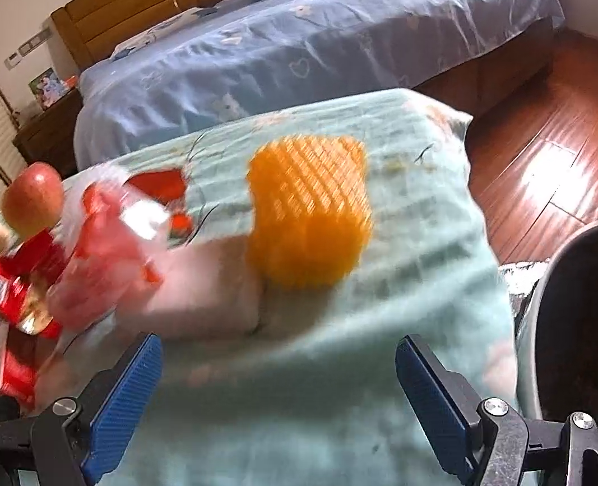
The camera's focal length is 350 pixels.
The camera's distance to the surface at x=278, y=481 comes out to 0.115 meters.
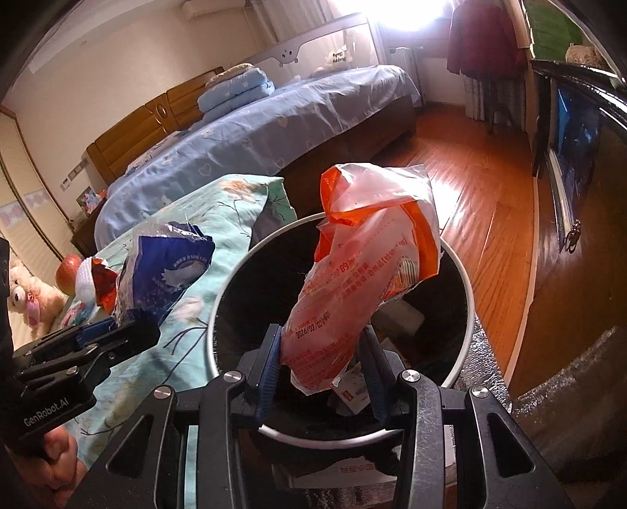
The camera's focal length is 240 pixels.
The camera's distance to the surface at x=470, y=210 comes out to 0.803 meters.
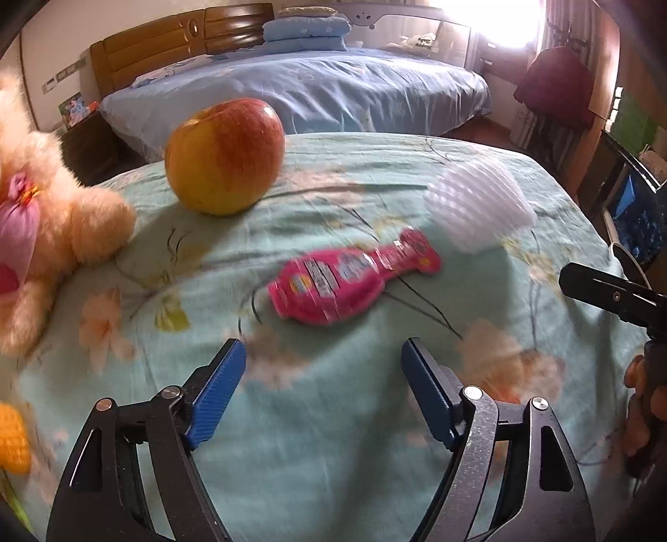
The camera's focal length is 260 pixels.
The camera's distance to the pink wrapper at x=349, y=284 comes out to 0.129 meters.
